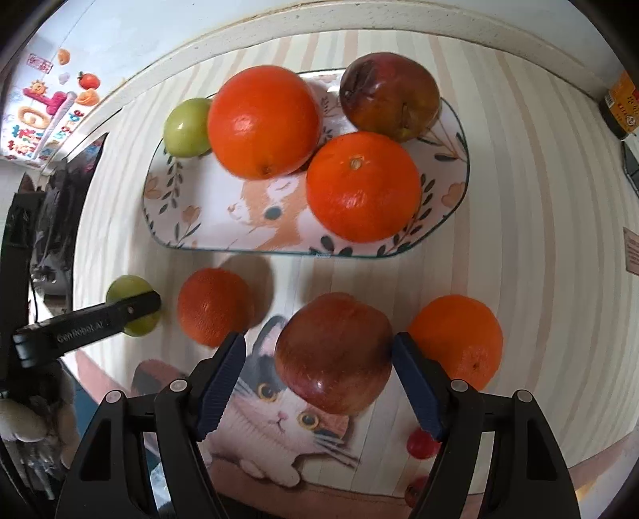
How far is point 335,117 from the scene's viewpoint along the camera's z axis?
0.17 metres

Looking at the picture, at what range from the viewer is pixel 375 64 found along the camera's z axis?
101 mm

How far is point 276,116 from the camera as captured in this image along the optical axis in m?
0.11

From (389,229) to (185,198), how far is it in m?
0.18

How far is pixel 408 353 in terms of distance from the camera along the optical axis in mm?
92

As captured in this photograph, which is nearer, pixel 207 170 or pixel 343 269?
pixel 343 269

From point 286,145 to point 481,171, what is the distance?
0.14 metres

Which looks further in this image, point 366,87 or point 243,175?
point 243,175

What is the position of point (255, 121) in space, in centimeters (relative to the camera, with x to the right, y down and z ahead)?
(-3.4, -8.1, 11.4)

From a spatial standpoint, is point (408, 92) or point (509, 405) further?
point (408, 92)

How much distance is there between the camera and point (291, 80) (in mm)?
114

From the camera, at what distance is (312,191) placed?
0.12 meters

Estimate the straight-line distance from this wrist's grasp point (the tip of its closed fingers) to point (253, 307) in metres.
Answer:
0.06

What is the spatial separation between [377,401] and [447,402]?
106 mm

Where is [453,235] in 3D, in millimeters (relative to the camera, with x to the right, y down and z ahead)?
(93, -24, 151)

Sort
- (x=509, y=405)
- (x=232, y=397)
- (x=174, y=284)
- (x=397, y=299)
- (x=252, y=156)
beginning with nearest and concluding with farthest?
(x=509, y=405), (x=252, y=156), (x=397, y=299), (x=232, y=397), (x=174, y=284)

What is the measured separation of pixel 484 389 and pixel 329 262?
15.1 cm

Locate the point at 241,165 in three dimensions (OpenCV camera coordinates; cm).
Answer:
(-4.5, -6.2, 13.2)

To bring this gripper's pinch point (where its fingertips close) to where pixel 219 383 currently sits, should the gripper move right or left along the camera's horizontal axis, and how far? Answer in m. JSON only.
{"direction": "left", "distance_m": 0.035}

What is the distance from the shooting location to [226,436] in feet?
0.59

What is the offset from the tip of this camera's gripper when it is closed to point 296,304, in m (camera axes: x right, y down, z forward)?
(-0.016, -0.013, 0.045)

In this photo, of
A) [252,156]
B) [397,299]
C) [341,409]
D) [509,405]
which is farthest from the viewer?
[397,299]

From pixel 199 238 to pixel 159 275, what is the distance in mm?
81

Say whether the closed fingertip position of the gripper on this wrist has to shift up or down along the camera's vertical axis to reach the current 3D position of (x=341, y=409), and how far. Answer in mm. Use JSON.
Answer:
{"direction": "down", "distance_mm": 28}

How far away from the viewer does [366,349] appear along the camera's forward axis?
0.10m

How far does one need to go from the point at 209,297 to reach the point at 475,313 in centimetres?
15.1

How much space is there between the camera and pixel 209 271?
15.1 cm
